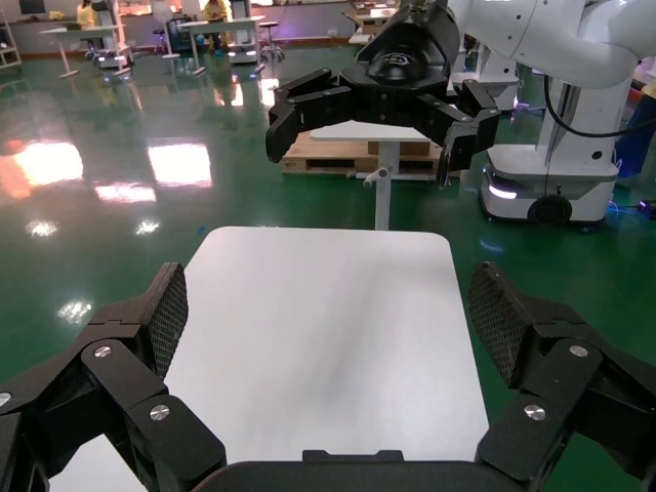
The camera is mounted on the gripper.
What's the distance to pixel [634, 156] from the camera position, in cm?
Somewhere near 240.3 centimeters.
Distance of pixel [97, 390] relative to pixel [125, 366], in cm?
0.8 centimeters or so.
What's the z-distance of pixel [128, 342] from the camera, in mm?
About 112 millimeters from the camera.
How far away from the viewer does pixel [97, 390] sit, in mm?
Its depth is about 97 millimeters.
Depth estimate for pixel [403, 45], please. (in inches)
Its depth is about 13.3 inches.
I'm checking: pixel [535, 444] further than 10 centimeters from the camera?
Nope
